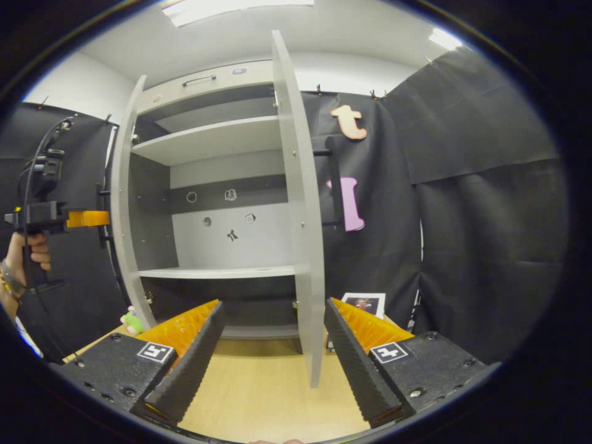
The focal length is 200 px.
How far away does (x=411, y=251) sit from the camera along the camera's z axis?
981 millimetres

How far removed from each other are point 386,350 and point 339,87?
1.447 m

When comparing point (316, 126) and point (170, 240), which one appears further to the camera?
point (316, 126)

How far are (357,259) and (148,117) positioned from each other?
45.98 inches

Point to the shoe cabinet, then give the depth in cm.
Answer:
(221, 185), 71.5 cm

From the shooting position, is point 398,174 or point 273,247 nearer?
point 273,247

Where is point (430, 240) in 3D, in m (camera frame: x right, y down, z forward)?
(0.739, 0.104, 0.891)

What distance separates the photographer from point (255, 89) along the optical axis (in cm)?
46.2

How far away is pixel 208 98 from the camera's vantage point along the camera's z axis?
0.464 metres

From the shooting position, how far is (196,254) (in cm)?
72.5

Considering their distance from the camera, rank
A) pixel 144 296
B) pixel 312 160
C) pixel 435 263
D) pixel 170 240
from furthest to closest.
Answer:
pixel 435 263, pixel 170 240, pixel 144 296, pixel 312 160

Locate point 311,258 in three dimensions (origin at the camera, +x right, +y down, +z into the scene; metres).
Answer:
(0.016, 0.041, 0.193)

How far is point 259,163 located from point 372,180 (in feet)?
1.964

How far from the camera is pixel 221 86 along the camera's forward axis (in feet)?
1.381

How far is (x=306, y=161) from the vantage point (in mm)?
190

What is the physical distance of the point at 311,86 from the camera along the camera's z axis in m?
0.986

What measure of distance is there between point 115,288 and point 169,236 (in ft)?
2.355

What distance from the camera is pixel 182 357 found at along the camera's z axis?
6.0 cm
